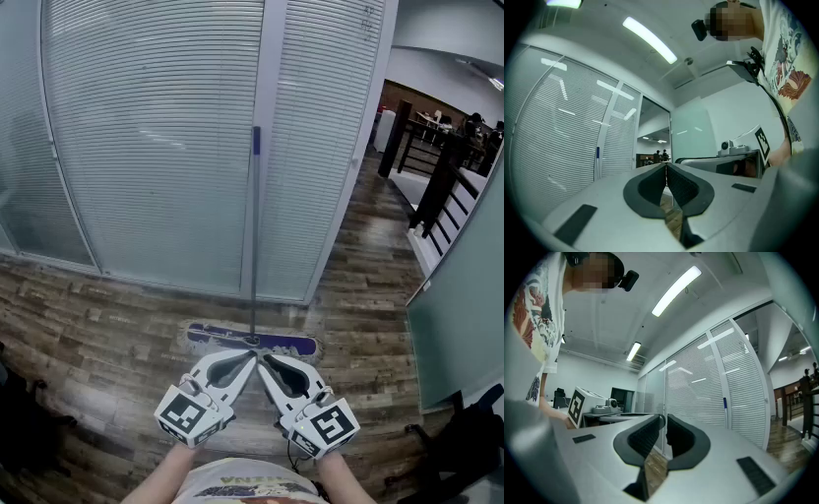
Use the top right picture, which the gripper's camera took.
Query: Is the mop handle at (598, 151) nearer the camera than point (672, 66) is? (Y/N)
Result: Y
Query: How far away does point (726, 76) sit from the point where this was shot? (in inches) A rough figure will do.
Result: 64 in
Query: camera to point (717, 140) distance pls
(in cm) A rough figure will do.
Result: 133 cm
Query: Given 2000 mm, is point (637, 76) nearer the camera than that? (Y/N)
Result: Y
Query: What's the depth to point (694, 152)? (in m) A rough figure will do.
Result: 1.44 m
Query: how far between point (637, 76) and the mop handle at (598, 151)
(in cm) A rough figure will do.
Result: 165 cm
